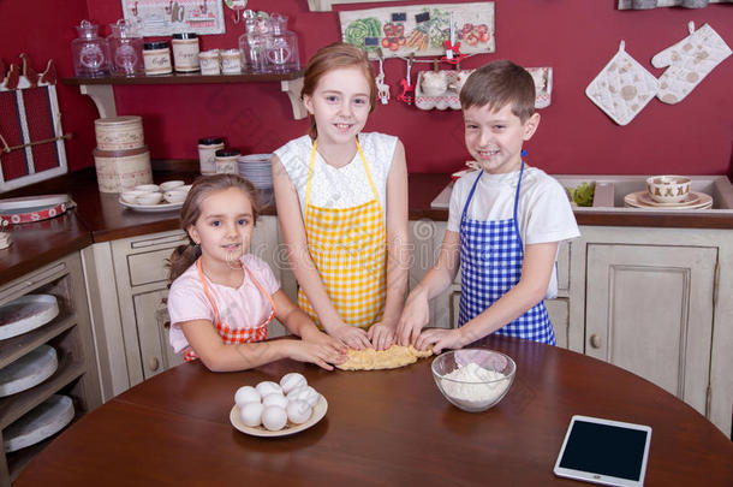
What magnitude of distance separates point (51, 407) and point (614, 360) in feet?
5.95

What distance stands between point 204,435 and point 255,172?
169cm

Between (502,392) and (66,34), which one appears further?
(66,34)

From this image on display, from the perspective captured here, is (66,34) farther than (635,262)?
Yes

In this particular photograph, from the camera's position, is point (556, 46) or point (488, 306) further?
point (556, 46)

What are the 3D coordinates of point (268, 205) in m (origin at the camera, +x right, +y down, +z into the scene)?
(-0.34, -0.13, 2.48)

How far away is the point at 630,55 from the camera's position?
2568mm

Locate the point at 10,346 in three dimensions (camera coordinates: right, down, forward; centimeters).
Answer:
(-101, 29, 204)

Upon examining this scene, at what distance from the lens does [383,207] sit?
6.17ft

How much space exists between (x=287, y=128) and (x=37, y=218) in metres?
1.05

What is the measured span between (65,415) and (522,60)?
198cm

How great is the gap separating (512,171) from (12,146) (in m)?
1.97

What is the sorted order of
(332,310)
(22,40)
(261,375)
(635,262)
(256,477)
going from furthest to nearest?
(22,40)
(635,262)
(332,310)
(261,375)
(256,477)

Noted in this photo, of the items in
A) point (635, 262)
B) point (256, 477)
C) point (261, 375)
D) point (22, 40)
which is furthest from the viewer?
point (22, 40)

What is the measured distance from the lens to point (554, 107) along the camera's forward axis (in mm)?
2695

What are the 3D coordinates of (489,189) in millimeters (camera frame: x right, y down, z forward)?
(290, -127, 1694)

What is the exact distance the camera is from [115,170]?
280cm

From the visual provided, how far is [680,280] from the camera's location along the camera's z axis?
2.24m

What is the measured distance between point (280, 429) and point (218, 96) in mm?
2171

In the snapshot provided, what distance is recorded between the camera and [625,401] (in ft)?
4.02

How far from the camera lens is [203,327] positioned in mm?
1507

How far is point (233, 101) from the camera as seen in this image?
3.04m

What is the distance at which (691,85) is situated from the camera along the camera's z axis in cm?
254
